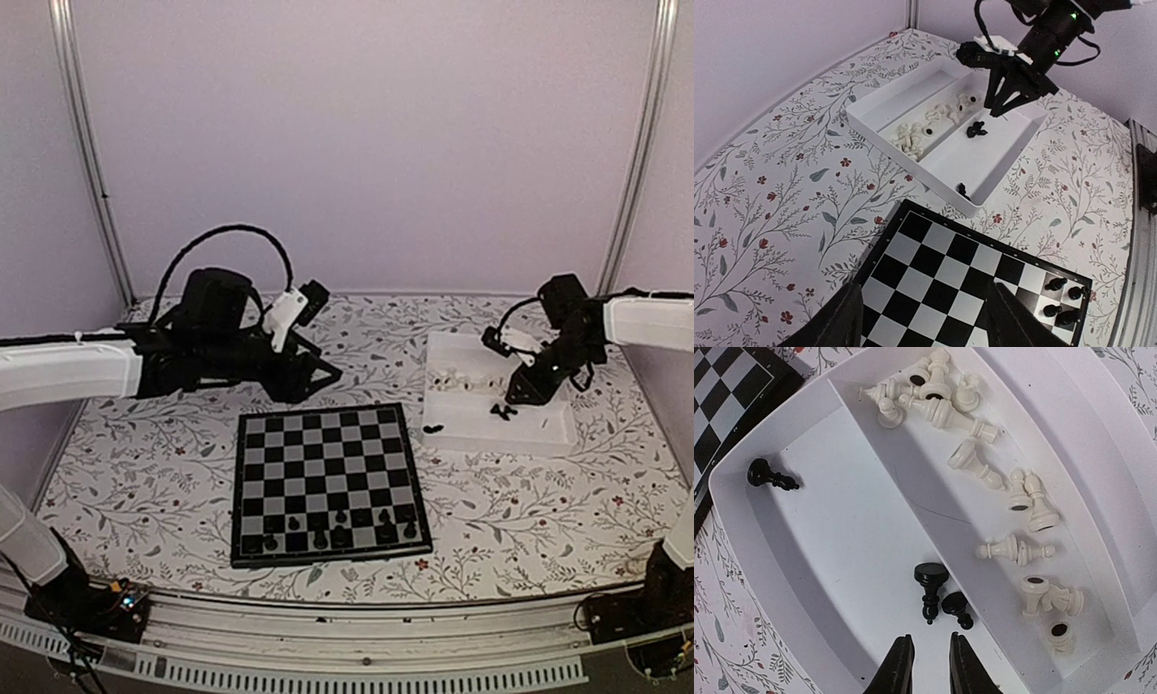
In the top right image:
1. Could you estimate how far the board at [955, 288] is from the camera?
25.1 cm
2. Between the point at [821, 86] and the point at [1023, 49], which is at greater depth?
the point at [821, 86]
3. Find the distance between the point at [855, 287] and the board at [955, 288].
19.5 cm
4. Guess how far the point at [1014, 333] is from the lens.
6.0 cm
